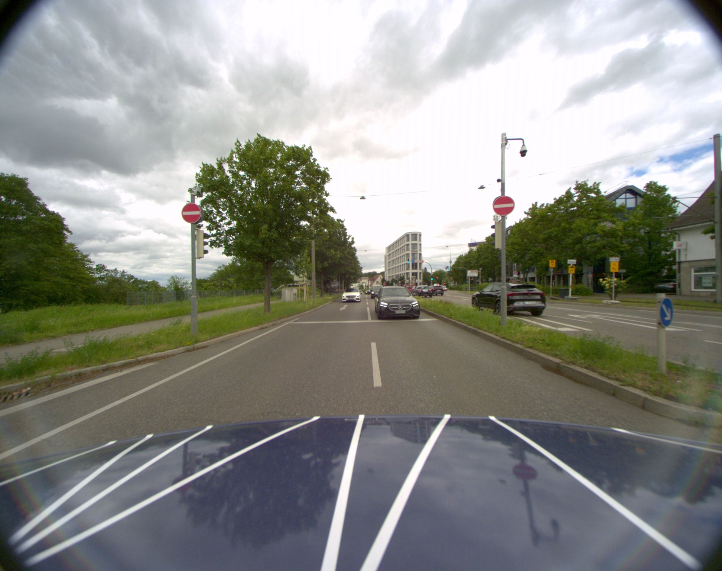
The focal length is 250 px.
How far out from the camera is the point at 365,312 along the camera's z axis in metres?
15.7

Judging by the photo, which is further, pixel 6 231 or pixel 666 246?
pixel 666 246

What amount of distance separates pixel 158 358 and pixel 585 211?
39.7 metres

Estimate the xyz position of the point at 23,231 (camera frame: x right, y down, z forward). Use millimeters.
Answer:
(-30191, -5020, 22584)

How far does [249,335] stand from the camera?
8.71m

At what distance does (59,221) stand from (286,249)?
93.0 ft

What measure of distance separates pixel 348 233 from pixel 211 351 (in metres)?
23.3

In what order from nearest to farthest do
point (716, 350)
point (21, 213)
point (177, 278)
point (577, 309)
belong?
point (716, 350), point (577, 309), point (21, 213), point (177, 278)

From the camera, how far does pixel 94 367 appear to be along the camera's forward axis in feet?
16.7

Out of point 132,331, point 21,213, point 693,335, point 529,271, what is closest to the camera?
point 693,335

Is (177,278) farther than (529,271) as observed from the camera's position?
Yes

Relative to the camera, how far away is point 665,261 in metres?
28.8

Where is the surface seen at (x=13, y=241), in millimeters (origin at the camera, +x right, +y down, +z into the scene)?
(-27290, -3654, 19812)

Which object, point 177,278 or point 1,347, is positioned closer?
point 1,347

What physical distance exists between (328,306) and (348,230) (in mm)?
12679

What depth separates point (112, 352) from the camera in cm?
554

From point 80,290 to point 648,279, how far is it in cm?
7436

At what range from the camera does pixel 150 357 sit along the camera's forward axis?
591 centimetres

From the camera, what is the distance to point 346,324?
36.8ft

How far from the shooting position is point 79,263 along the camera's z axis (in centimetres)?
3718

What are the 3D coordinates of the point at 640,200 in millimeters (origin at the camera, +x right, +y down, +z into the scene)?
(37392, -11856, 34096)

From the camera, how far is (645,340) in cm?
701

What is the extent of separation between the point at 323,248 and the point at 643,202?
130 feet
